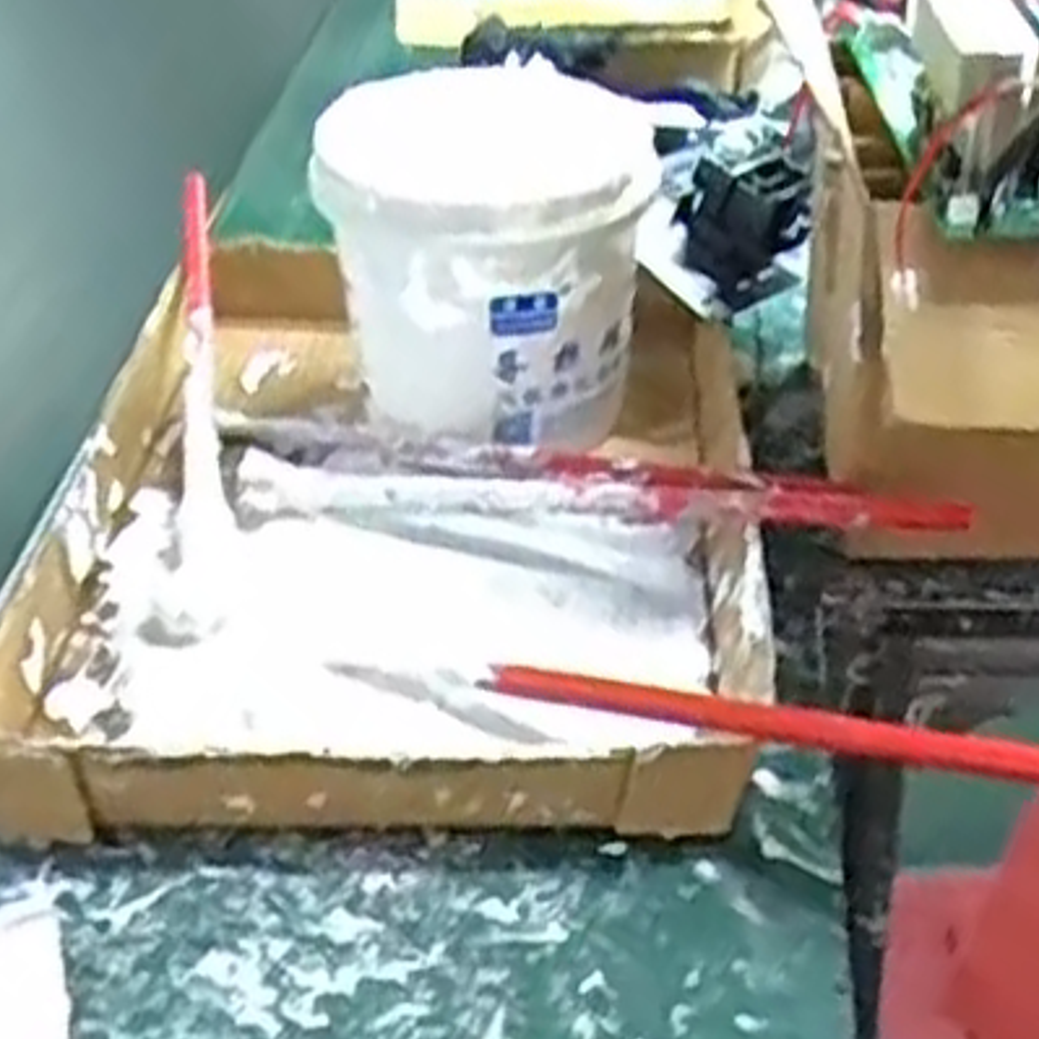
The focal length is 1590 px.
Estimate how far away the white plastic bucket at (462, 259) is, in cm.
62.0
